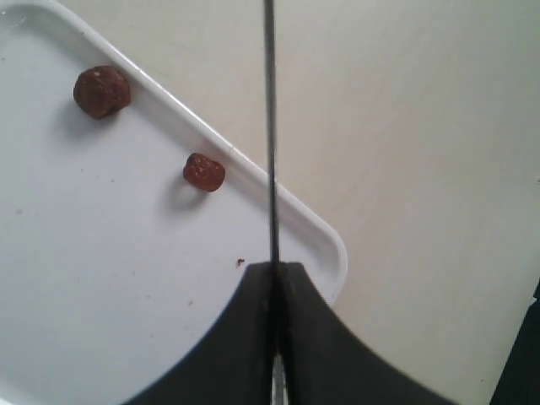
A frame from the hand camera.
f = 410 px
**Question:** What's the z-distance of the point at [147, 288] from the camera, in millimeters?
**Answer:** 241 mm

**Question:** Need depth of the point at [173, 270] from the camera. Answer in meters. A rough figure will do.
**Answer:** 0.25 m

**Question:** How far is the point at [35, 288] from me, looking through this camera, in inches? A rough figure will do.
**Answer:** 9 in

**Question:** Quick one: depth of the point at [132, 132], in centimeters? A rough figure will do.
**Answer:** 24 cm

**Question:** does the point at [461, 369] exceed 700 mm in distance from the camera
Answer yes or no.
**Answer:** no

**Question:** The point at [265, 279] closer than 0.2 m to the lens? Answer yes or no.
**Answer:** yes

